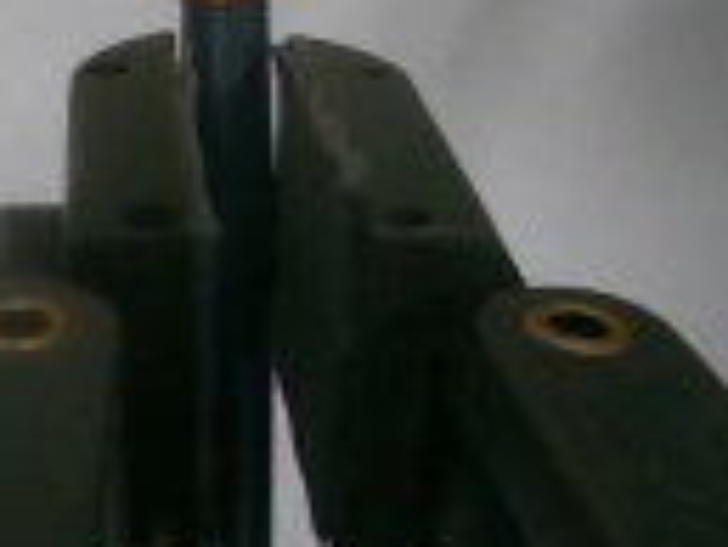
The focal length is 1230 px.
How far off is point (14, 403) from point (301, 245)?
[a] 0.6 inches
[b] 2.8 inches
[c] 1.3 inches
[c]
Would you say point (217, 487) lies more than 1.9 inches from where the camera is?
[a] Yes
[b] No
[a]
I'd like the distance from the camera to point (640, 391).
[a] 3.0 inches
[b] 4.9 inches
[a]
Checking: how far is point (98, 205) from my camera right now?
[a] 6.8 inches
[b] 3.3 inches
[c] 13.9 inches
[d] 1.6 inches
[b]
